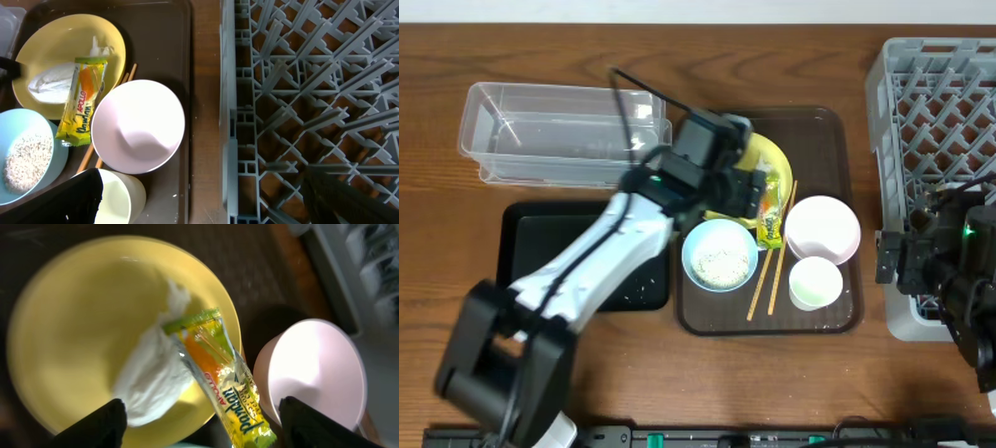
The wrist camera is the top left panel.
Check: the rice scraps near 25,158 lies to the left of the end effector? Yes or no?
yes

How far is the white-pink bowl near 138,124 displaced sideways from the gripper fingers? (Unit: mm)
Probably 86 mm left.

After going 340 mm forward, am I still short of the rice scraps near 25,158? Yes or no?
no

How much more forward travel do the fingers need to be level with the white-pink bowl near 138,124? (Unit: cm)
18.2 cm.

